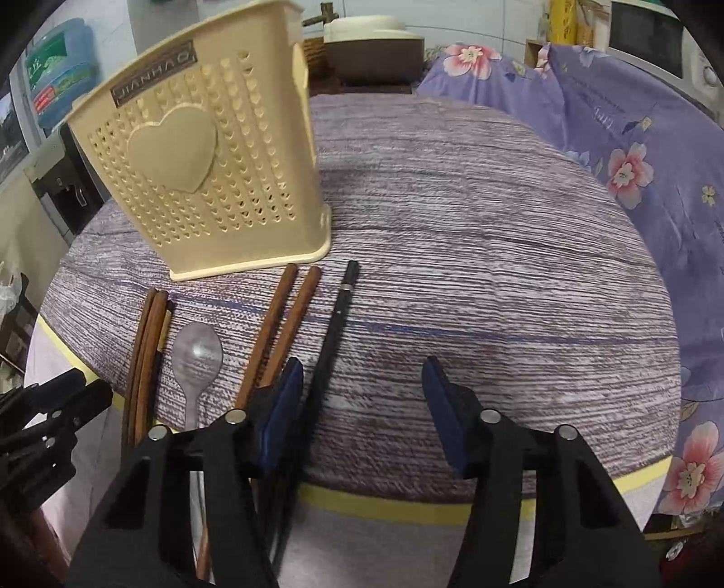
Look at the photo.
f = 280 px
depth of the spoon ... 14.2 cm.
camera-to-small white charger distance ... No small white charger in this image.
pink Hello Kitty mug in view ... No.
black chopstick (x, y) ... (333, 335)
